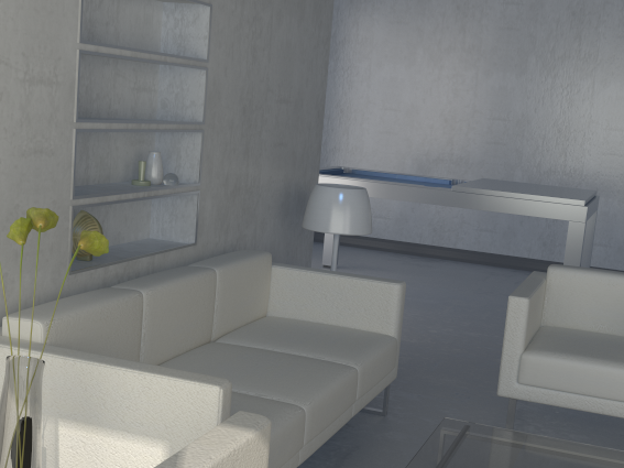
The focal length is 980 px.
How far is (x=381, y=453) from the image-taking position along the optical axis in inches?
149

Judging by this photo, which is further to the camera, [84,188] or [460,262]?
[460,262]

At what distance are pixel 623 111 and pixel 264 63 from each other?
4.71 meters

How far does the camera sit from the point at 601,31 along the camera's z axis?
27.2 feet

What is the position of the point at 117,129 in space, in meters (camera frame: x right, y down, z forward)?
(-0.68, -0.36, 3.42)

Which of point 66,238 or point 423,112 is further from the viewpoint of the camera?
point 423,112

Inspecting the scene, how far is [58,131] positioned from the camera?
3.10 m

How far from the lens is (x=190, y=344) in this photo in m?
3.64

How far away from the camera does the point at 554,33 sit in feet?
27.7

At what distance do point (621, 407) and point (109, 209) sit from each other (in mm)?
2216

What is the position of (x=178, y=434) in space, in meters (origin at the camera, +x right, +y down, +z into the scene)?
(-0.35, 0.52, 2.52)

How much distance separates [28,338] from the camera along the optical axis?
2.76 meters

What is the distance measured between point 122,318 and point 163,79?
4.32ft

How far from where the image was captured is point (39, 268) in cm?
309

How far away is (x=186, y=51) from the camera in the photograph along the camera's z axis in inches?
159

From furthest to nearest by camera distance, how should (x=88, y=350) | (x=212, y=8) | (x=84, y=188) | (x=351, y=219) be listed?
(x=351, y=219) → (x=212, y=8) → (x=84, y=188) → (x=88, y=350)

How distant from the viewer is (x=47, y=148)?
3057 mm

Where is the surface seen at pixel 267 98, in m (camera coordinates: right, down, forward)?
(-0.21, -0.64, 4.66)

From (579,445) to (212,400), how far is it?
1.61 meters

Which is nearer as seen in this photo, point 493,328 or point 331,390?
point 331,390

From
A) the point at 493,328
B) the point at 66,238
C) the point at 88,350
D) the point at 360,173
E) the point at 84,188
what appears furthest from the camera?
the point at 360,173

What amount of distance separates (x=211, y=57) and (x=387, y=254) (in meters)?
5.09

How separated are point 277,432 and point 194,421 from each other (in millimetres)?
430
